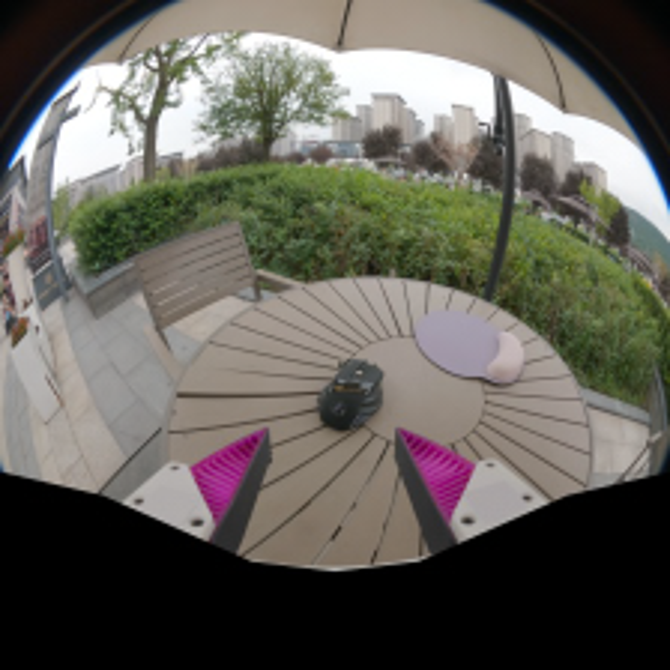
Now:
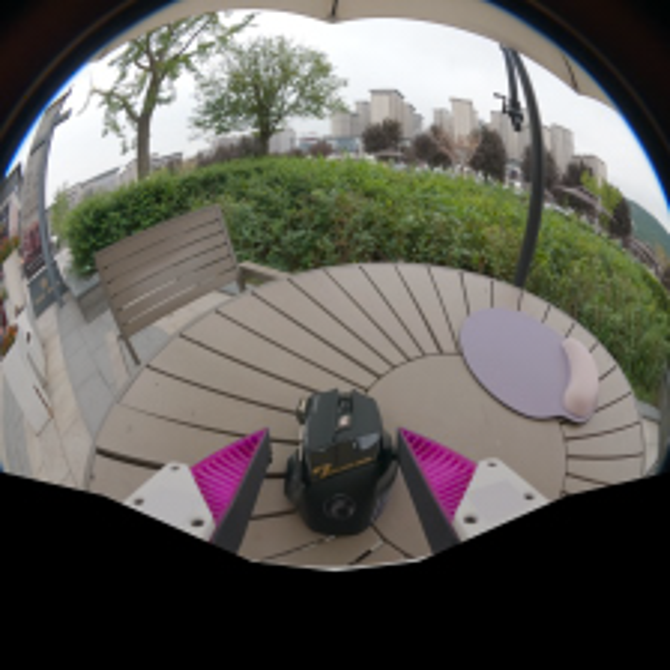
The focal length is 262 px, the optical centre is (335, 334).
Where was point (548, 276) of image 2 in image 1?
[528, 285]
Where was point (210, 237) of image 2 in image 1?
[231, 249]
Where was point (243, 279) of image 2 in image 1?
[258, 285]
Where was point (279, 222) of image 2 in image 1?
[282, 231]
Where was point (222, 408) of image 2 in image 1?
[270, 363]
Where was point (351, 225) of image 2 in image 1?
[348, 237]
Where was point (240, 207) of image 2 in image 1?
[247, 216]
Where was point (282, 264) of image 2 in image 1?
[285, 270]
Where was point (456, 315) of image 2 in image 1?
[416, 314]
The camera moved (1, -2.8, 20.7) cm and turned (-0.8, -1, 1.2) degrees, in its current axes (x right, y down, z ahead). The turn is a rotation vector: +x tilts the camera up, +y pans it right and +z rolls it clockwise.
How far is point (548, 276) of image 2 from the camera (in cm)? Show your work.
In image 1: (528, 285)
Lens distortion: too large to triangulate
Depth by eye ~ 124.4 cm
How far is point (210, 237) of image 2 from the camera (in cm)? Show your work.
In image 1: (231, 249)
Lens distortion: too large to triangulate
Depth by eye ~ 78.1 cm
